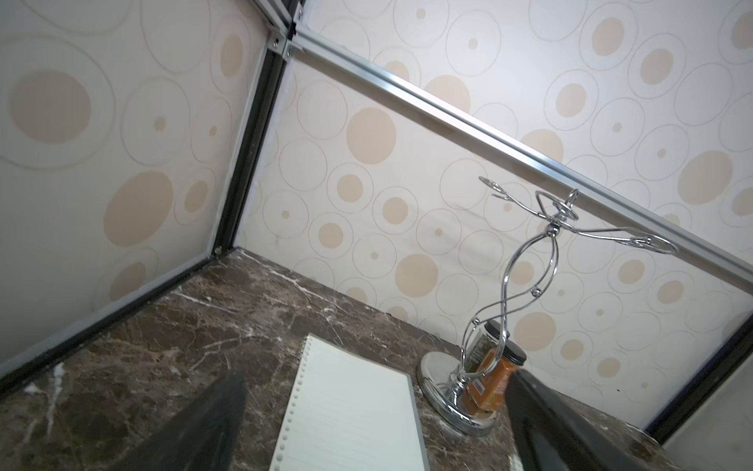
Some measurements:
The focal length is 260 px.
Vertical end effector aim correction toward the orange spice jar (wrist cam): down
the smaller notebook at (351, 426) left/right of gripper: left
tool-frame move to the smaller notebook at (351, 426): left by 27 mm, down by 254 mm, forward by 128 mm
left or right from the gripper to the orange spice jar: right
